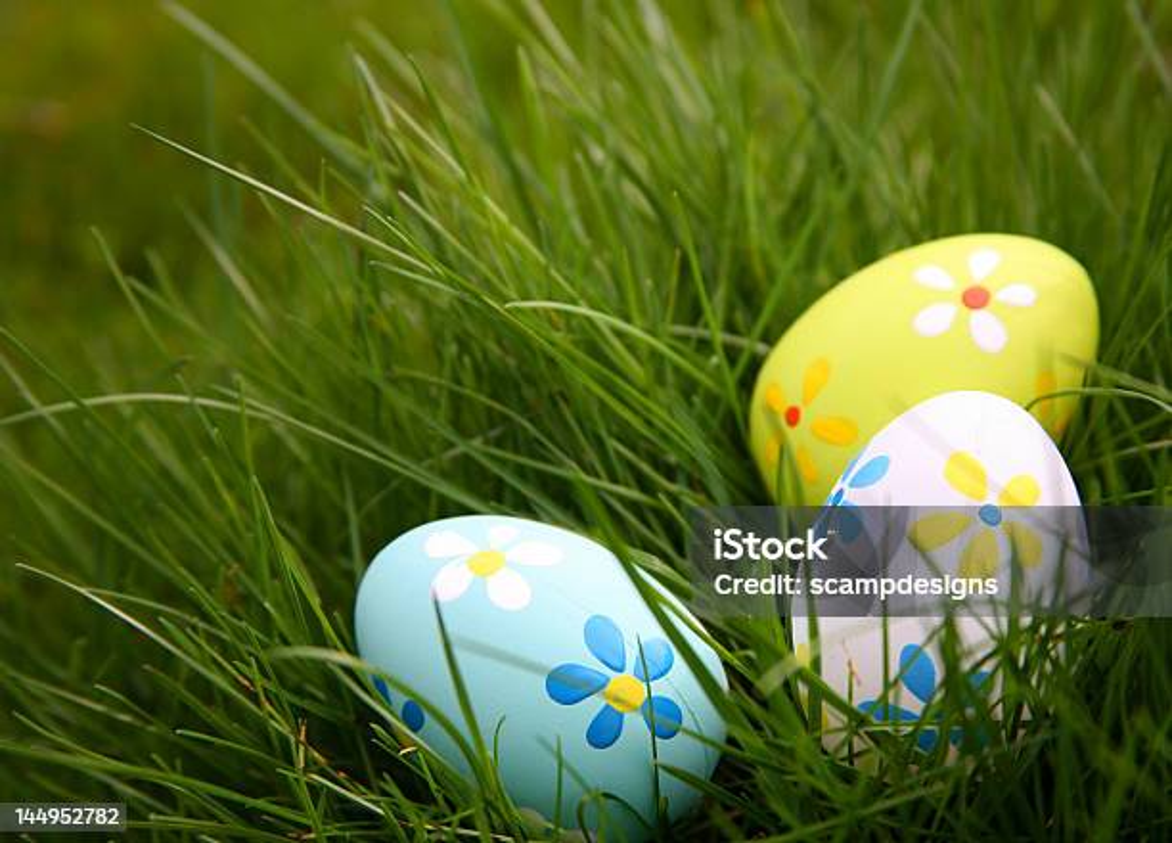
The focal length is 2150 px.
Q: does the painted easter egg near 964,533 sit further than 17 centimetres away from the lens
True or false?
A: true
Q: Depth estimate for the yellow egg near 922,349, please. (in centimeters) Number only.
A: 33.7
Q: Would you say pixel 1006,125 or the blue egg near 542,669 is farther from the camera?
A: pixel 1006,125
